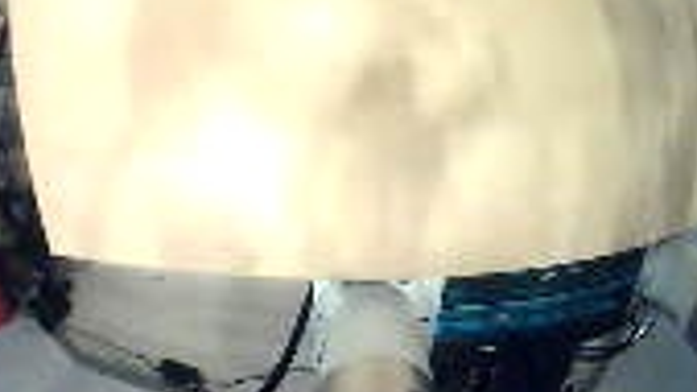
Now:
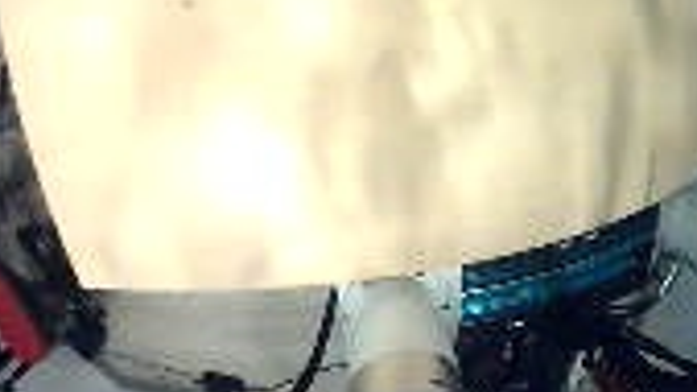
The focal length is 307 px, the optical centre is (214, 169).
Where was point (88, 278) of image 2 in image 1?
[62, 246]
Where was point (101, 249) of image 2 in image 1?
[85, 218]
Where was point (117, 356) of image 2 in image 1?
[78, 333]
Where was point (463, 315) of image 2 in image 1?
[437, 332]
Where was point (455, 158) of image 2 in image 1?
[455, 169]
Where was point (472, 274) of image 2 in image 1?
[453, 290]
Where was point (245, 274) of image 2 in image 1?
[223, 259]
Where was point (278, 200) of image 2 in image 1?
[269, 185]
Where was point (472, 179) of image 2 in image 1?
[468, 192]
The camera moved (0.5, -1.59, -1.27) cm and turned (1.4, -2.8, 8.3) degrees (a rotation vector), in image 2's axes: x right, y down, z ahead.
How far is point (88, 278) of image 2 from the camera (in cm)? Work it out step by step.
Match in image 1: (62, 246)
Lens distortion: too large to triangulate
Depth ~ 43.4 cm
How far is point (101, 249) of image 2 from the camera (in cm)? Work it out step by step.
Match in image 1: (85, 218)
Lens distortion: too large to triangulate
Depth ~ 40.3 cm
